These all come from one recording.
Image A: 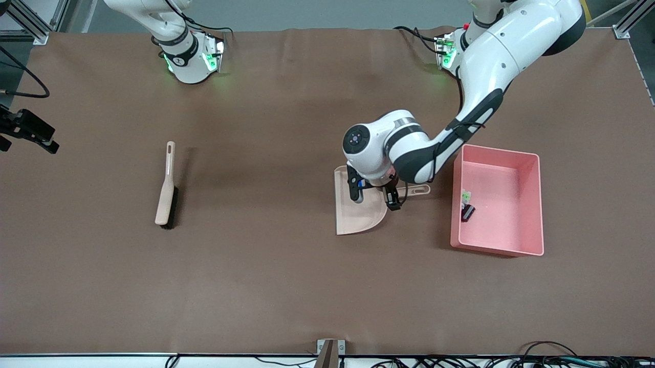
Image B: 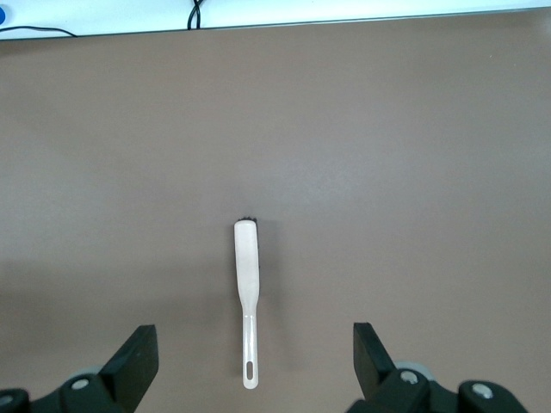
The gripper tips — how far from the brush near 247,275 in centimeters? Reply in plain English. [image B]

The fingertips are 42.1 centimeters from the brush near 247,275.

